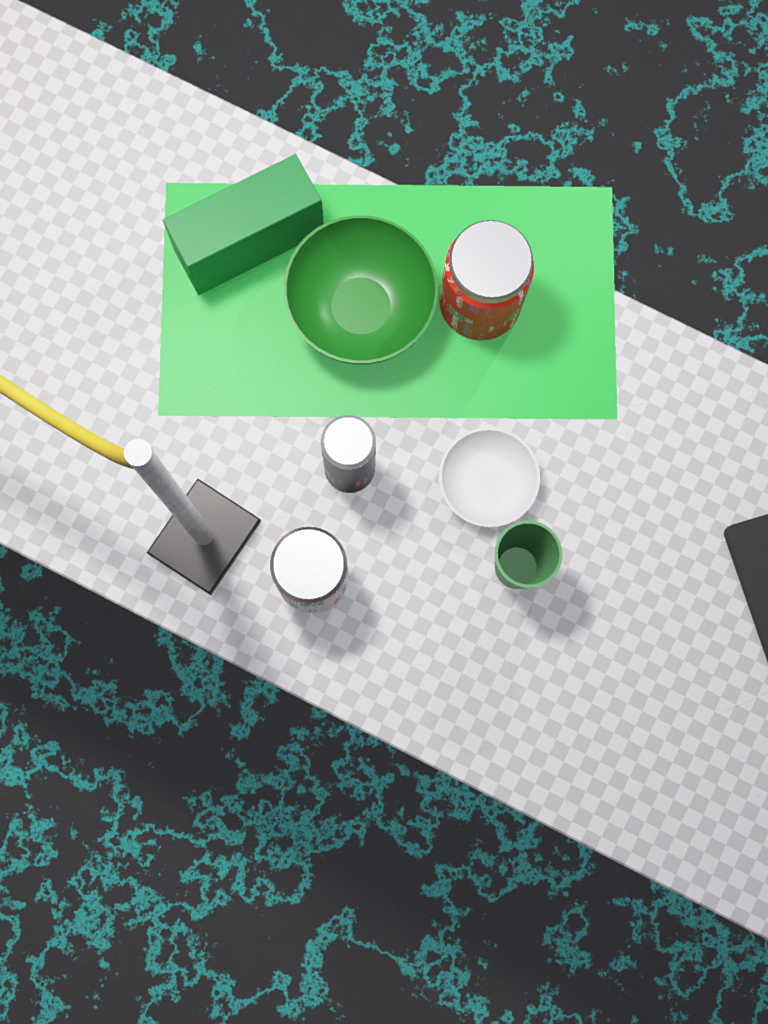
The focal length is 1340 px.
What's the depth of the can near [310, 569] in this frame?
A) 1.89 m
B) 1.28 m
B)
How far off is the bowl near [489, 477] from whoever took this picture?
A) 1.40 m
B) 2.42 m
A)
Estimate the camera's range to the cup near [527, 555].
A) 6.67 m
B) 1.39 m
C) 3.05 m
B)
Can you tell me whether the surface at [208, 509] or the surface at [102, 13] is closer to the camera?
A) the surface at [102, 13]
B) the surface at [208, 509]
B)
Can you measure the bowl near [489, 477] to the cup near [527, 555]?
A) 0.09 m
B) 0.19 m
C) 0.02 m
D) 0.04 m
A)
